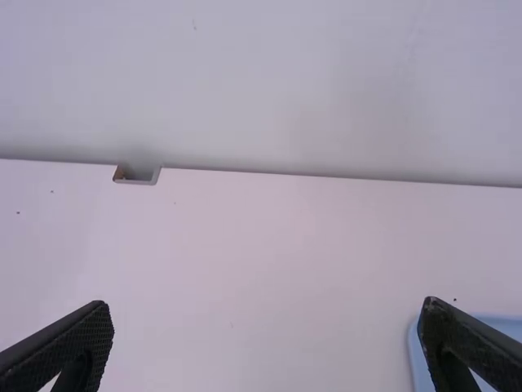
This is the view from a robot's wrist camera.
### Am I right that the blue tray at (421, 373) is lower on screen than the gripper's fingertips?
Yes.

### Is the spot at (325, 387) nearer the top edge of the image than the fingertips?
No.

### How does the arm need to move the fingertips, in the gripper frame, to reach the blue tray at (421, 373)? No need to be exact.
It's 6 in to the right, 9 in down and 5 in forward.

